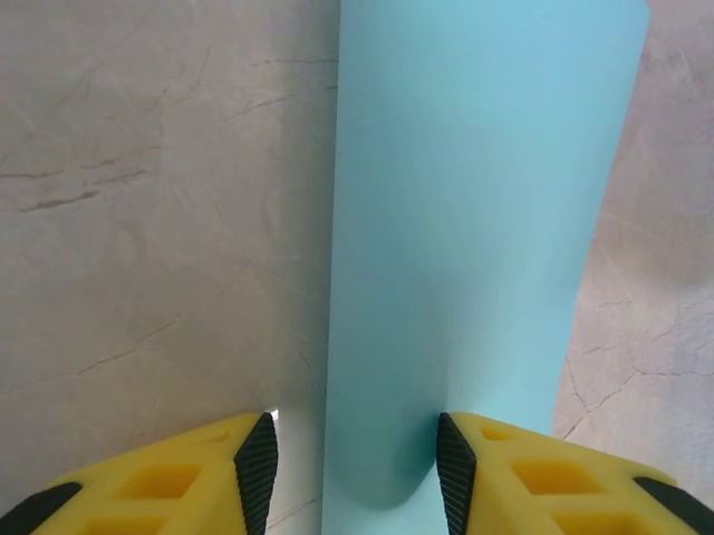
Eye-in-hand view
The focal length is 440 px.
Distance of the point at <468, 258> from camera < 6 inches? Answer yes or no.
yes
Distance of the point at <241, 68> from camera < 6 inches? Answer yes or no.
yes
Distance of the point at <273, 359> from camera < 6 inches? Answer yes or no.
yes
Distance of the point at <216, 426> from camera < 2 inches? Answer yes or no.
no
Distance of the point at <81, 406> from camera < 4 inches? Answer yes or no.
yes
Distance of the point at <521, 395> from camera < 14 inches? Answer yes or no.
yes
